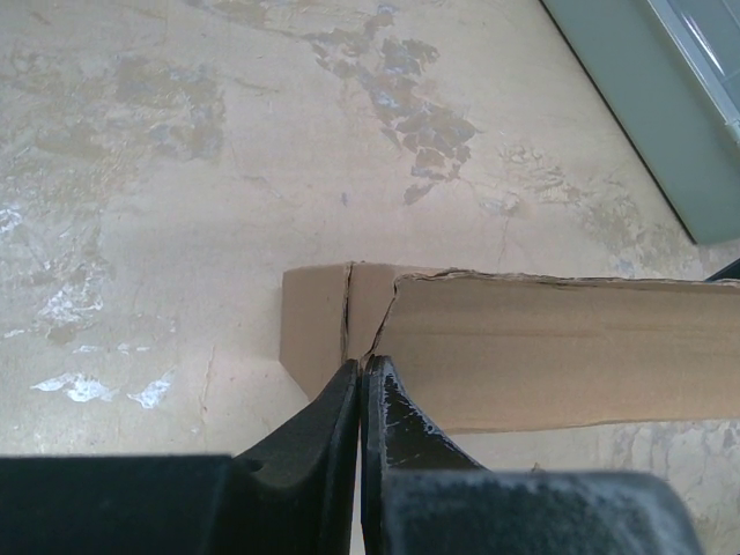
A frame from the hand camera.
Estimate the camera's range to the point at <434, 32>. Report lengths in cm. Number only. 48.0
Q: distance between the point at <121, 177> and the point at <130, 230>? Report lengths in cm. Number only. 3.8
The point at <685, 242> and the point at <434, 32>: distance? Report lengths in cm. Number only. 35.3
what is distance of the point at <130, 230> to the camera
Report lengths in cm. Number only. 33.0
